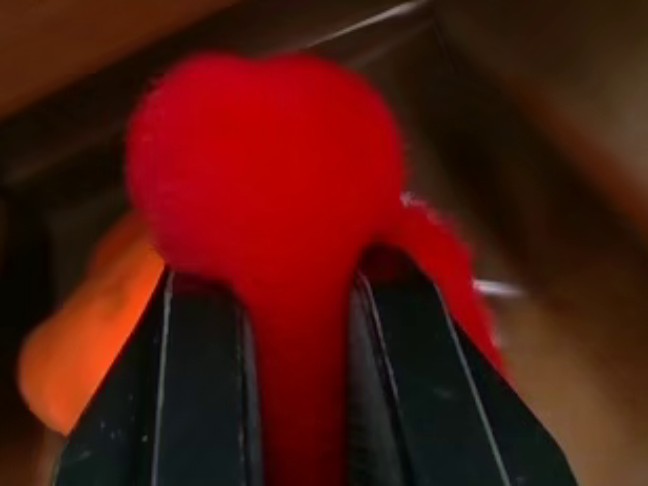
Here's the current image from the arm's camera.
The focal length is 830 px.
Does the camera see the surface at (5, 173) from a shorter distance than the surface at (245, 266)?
No
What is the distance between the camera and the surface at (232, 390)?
6.6cm
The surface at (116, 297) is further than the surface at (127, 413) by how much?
10.5cm
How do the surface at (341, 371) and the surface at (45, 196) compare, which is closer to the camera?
The surface at (341, 371)
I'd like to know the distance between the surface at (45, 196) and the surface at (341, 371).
17.7cm
